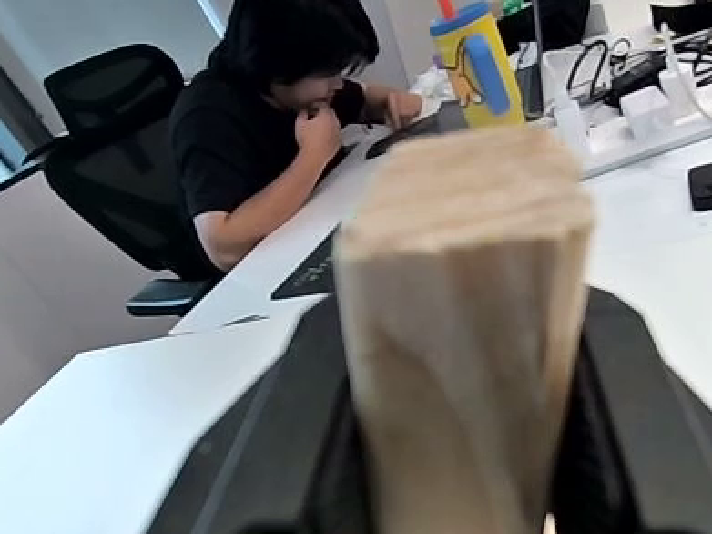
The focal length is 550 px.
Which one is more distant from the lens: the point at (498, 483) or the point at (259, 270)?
the point at (259, 270)
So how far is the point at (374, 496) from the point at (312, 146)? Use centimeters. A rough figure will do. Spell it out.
one hundred three centimetres
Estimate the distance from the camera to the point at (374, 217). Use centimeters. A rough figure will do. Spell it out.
six centimetres
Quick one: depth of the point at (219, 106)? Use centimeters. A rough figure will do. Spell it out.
one hundred eight centimetres
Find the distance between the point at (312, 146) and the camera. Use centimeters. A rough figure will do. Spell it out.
one hundred seven centimetres
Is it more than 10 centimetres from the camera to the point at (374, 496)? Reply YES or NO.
NO
